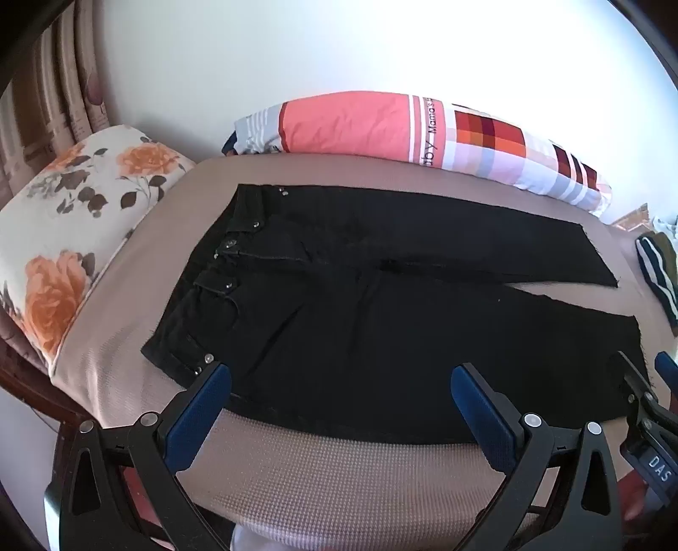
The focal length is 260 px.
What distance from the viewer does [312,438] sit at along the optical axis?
203 millimetres

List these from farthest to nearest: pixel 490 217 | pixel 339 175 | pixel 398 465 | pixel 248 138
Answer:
pixel 248 138 > pixel 339 175 > pixel 490 217 > pixel 398 465

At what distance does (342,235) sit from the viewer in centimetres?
33.8

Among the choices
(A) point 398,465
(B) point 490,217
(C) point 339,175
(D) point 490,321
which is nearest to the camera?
(A) point 398,465

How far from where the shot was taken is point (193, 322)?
260 millimetres

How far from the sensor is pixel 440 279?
1.016 ft

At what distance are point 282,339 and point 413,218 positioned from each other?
261mm

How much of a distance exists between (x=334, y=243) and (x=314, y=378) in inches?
6.64

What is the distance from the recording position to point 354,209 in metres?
0.40

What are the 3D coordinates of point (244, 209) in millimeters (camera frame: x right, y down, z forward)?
(-153, -123, 384)

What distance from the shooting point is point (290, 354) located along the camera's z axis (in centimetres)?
25.2

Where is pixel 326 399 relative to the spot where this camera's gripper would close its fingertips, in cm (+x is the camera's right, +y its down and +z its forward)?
(-1.2, 6.9, 9.3)

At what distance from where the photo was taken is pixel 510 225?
0.39m

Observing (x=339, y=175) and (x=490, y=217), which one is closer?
(x=490, y=217)

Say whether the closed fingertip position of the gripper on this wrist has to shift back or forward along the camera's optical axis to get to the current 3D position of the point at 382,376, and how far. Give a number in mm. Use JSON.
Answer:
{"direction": "forward", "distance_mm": 108}

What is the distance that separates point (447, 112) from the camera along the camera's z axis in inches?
16.73

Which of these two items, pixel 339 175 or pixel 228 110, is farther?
pixel 228 110

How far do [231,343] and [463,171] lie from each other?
557mm

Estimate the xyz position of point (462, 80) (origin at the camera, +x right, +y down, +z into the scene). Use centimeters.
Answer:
(27.8, -46.9, 40.5)

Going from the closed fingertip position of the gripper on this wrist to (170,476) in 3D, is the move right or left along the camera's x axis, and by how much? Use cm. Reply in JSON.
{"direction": "left", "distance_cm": 4.2}

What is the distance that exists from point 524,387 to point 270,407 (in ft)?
0.87

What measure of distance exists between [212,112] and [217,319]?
64.4 cm

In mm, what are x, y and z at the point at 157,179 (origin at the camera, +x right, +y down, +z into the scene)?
(-424, -248, 460)

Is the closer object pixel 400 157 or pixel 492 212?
pixel 492 212

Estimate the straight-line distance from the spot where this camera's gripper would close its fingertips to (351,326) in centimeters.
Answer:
14.1

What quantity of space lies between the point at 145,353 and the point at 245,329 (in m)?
0.13

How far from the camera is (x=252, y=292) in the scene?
29.2 cm
